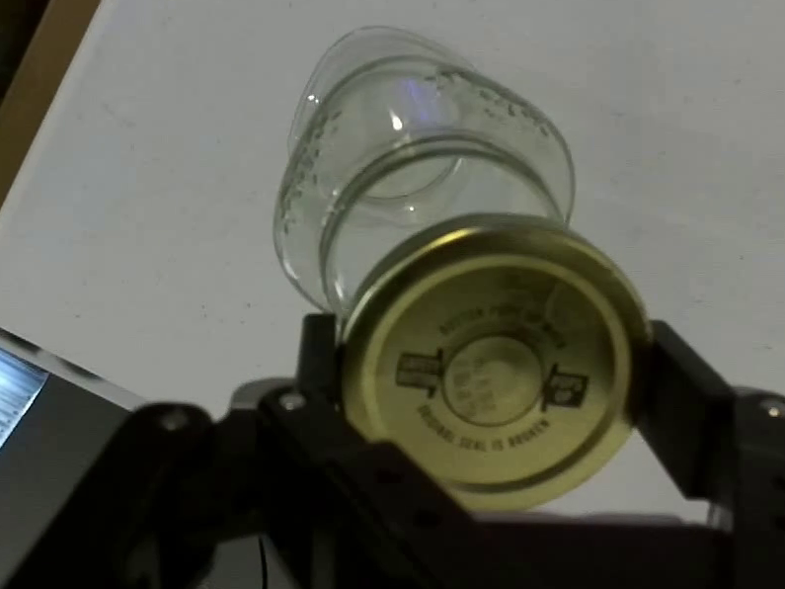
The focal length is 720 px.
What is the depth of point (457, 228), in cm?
13.9
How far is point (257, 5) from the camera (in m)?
0.316
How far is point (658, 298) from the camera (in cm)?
37.7
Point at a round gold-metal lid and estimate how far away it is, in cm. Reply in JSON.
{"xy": [496, 327], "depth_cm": 14.3}
